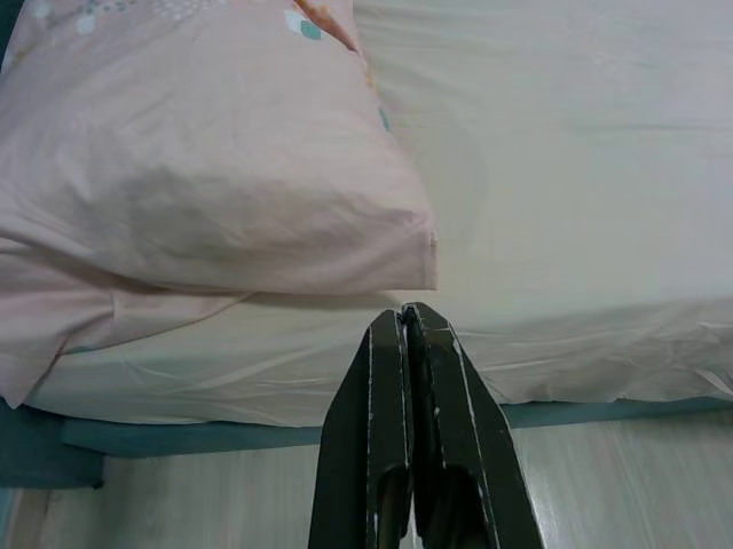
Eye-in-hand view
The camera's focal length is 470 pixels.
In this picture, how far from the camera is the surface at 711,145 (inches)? Its depth is about 18.4 inches.
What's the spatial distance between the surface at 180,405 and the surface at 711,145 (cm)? My estimate is 59.6 centimeters.
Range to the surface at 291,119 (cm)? Approximately 32.6 centimeters.
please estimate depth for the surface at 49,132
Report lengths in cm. 30.5 centimeters or so.
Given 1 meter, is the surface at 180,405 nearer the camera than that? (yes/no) Yes.
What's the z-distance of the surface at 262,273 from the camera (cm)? Maybe 34.8 centimeters.
